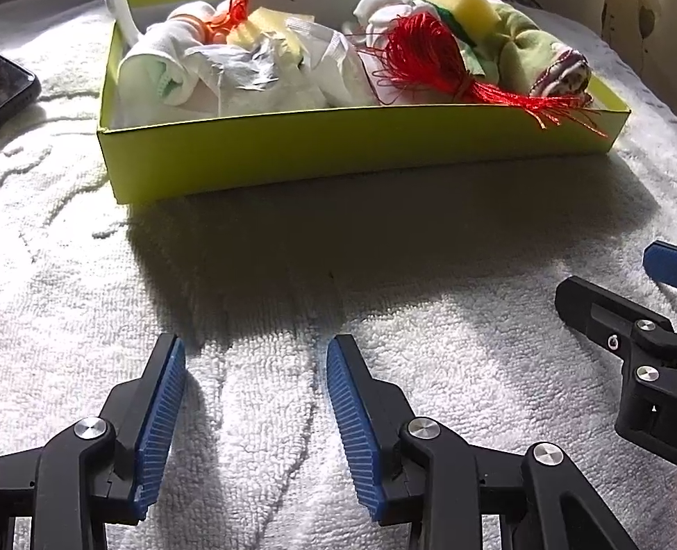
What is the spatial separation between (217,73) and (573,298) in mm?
164

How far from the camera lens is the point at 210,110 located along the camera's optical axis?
0.526ft

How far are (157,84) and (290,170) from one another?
68mm

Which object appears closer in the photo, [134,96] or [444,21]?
[134,96]

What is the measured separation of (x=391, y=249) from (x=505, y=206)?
6.4 centimetres

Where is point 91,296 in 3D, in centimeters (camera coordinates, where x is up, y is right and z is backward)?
(-0.8, -8.2, -12.6)

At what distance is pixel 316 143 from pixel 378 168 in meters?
0.033

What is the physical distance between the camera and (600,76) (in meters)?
0.307

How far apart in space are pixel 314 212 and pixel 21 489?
132mm

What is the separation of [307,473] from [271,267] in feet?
0.227

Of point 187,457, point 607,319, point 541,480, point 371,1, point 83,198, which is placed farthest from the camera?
point 371,1

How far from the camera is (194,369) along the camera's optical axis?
120 mm

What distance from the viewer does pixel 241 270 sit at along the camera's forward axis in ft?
0.467

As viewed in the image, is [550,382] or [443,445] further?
[550,382]

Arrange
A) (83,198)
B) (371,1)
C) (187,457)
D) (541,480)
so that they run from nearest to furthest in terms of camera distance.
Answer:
(541,480)
(187,457)
(83,198)
(371,1)

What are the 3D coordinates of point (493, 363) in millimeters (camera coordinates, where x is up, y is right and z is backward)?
(-30, 53, -138)

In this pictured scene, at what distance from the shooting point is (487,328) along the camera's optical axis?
14.6 cm

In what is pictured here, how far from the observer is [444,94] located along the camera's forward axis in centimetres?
19.1

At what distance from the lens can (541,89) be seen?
193 mm

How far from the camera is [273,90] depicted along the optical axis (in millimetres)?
162

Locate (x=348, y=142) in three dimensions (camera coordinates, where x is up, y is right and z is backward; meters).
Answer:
(0.048, 0.005, -0.153)

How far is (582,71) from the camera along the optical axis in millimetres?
190

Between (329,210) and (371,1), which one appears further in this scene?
(371,1)
